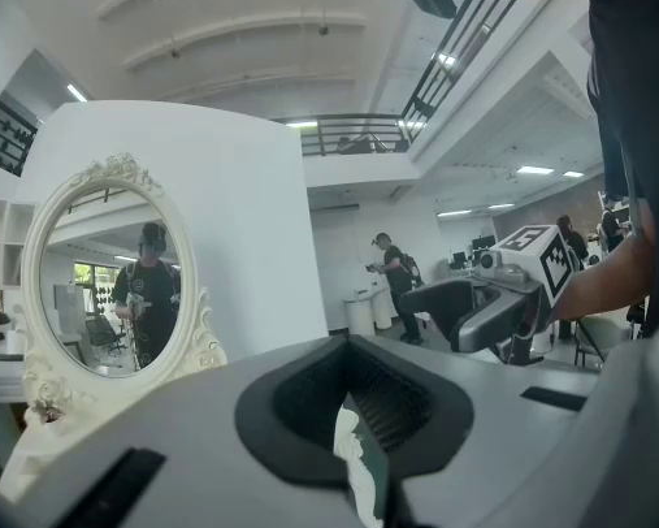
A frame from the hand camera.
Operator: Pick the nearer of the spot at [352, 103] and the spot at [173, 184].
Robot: The spot at [173, 184].
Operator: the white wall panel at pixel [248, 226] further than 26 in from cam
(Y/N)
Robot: Y.
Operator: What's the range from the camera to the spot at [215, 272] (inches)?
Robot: 36.0 in.
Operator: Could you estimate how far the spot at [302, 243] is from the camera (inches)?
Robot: 38.3 in.
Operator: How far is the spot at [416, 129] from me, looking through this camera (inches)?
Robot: 100.0 in.
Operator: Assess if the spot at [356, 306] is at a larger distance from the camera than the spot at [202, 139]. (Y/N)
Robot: Y.
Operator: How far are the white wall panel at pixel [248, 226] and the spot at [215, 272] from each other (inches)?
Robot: 11.2 in.
